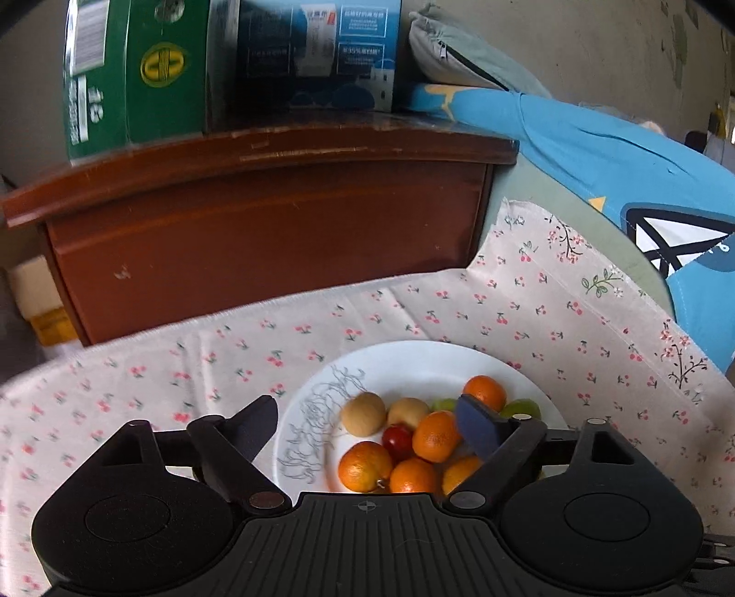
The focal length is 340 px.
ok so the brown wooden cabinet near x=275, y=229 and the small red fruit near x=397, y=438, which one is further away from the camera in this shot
brown wooden cabinet

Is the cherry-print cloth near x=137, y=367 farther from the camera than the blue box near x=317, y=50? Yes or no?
no

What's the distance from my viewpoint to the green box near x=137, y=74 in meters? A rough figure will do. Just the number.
0.15

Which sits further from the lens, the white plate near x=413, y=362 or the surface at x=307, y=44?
surface at x=307, y=44

